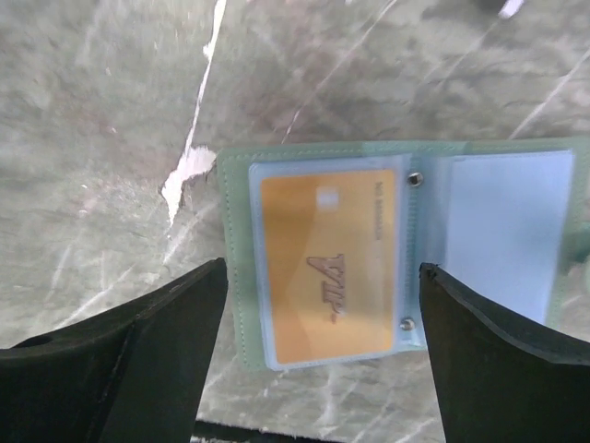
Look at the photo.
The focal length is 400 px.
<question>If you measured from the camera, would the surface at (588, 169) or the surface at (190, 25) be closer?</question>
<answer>The surface at (190, 25).</answer>
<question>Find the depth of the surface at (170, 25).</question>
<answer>14.8 centimetres.</answer>
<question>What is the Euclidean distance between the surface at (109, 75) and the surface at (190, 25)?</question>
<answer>3.5 centimetres.</answer>
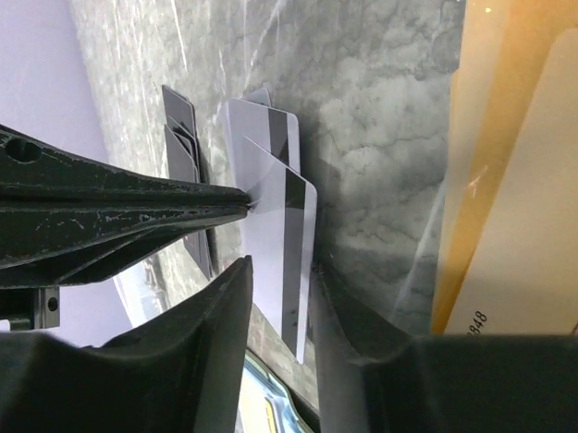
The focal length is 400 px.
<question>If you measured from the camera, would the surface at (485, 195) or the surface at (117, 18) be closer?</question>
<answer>The surface at (485, 195).</answer>
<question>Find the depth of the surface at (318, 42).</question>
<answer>11.9 centimetres.</answer>
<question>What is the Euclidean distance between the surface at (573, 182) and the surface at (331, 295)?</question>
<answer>5.9 centimetres.</answer>
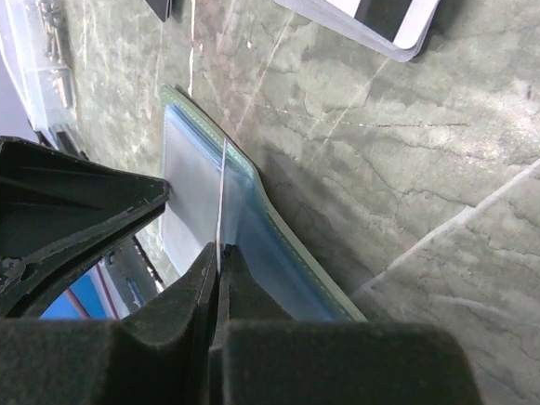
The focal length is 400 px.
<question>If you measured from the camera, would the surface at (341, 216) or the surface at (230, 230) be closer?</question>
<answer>The surface at (341, 216).</answer>
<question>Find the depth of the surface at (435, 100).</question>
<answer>9.4 centimetres.</answer>
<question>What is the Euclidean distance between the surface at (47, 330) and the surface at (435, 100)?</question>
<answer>9.0 centimetres.</answer>
